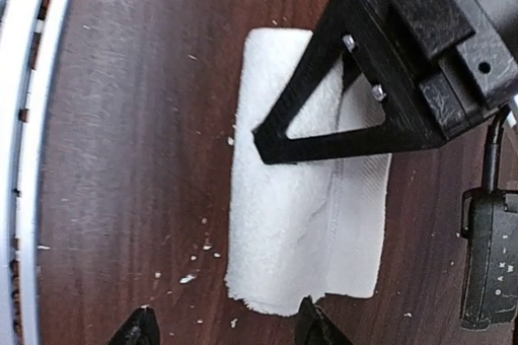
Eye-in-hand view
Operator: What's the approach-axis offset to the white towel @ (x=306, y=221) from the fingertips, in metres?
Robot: Around 0.059 metres.
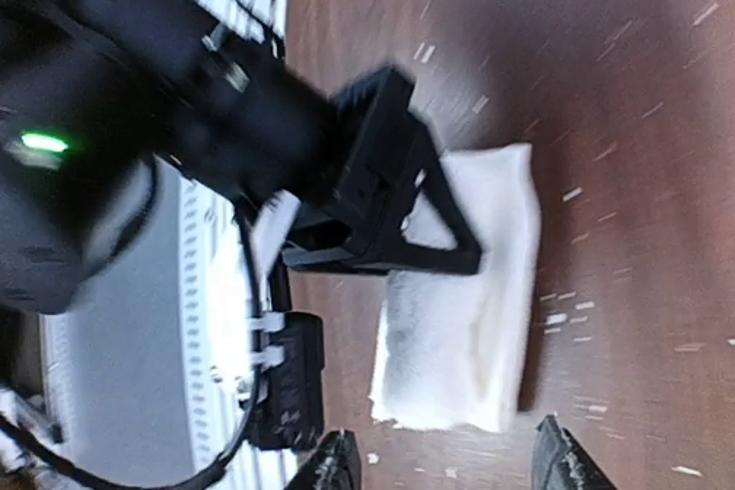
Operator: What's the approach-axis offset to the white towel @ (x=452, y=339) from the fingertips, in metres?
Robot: Around 0.122 metres.
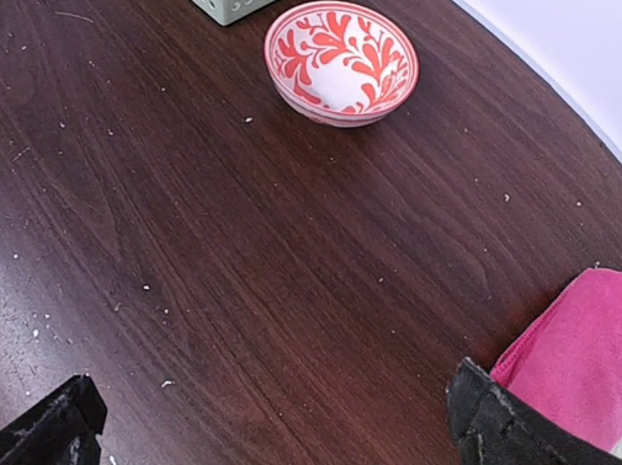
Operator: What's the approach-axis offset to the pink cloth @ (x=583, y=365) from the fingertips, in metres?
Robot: Around 0.070 metres.
